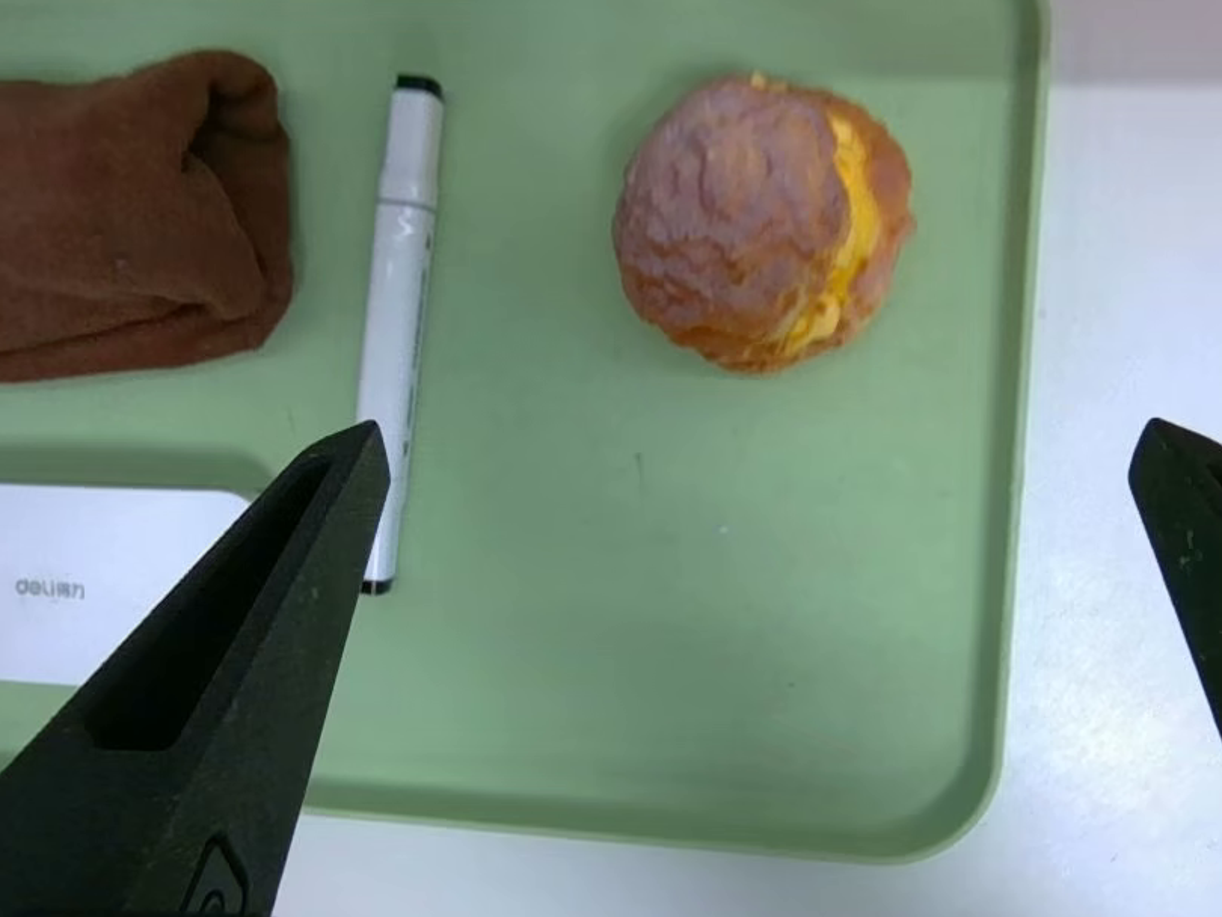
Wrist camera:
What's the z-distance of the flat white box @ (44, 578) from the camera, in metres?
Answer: About 0.286m
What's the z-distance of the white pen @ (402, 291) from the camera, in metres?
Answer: About 0.283m
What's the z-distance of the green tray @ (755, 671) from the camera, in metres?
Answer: About 0.293m
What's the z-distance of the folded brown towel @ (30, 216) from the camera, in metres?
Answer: About 0.240m
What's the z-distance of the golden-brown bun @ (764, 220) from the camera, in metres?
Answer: About 0.224m
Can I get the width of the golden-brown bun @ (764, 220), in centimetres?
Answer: About 7.1cm
